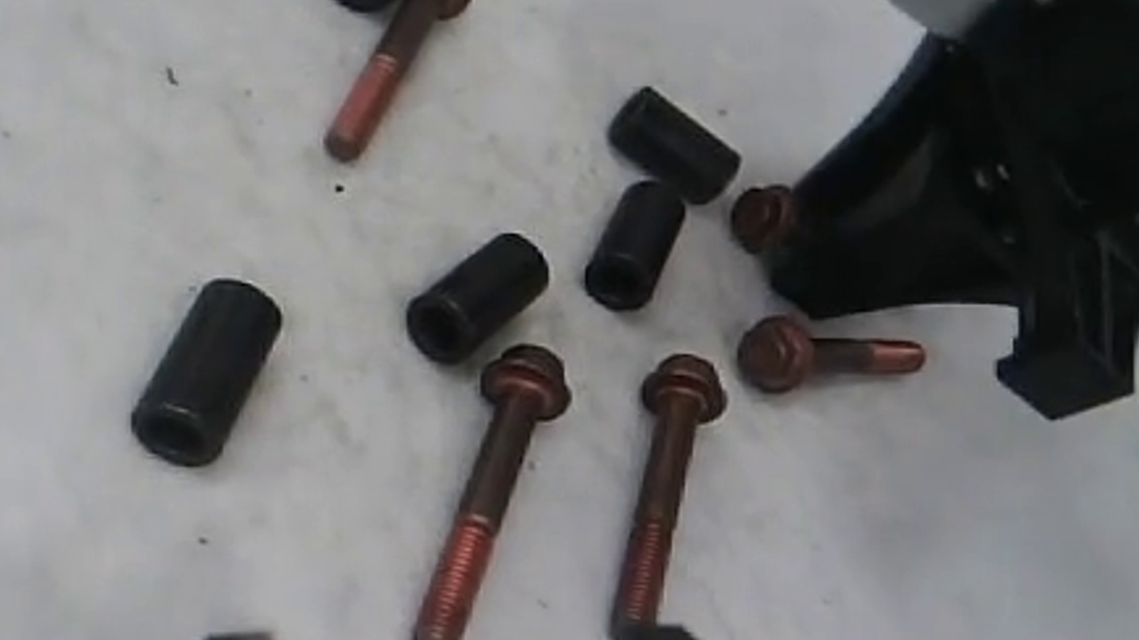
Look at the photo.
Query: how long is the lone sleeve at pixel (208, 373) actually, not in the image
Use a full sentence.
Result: The length of the lone sleeve at pixel (208, 373) is about 1.5 inches.
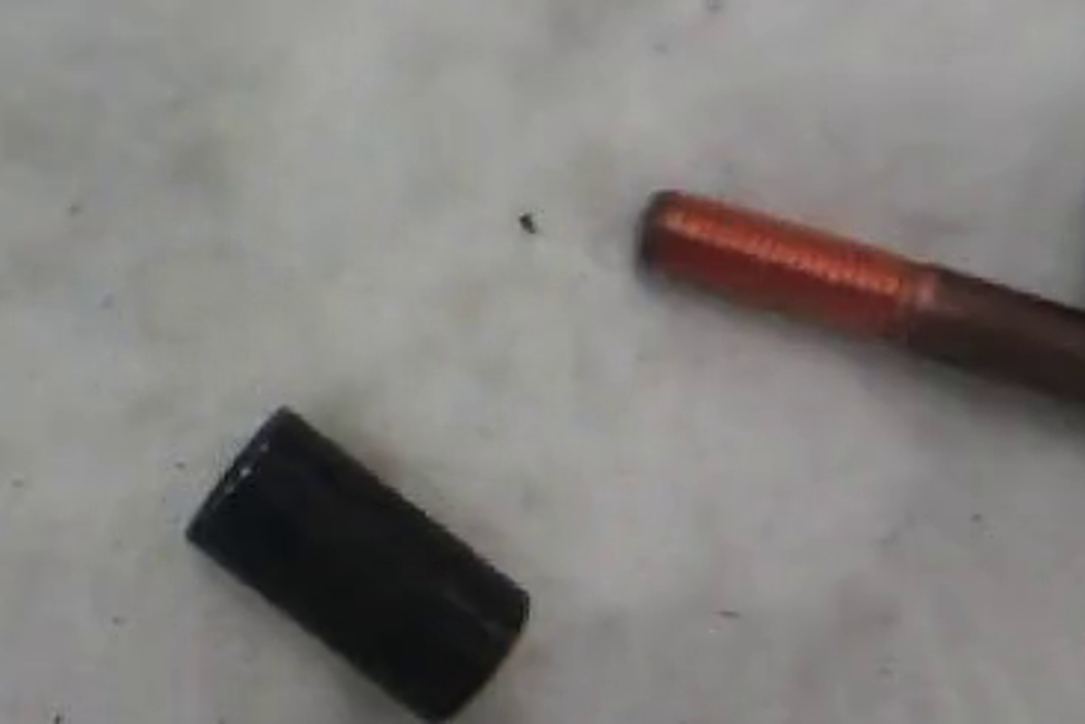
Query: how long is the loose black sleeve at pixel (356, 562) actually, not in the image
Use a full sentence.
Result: The length of the loose black sleeve at pixel (356, 562) is about 1.3 inches.
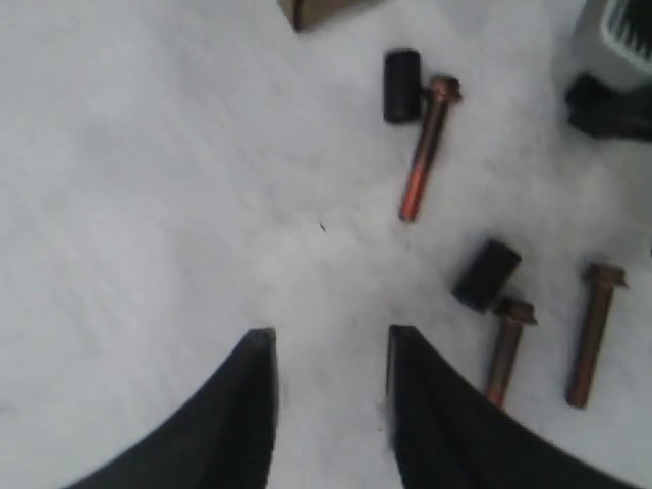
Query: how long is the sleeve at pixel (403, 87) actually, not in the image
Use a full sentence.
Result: The length of the sleeve at pixel (403, 87) is about 1.5 inches.
